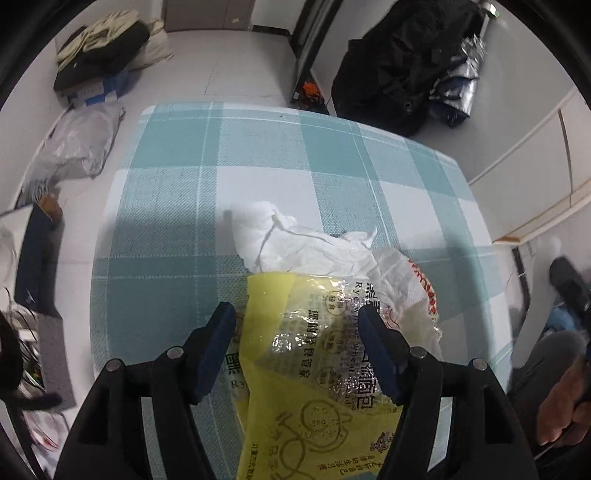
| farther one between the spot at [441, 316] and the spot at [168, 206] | the spot at [441, 316] |
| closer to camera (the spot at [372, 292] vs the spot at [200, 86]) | the spot at [372, 292] |
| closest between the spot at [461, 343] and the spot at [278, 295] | the spot at [278, 295] |
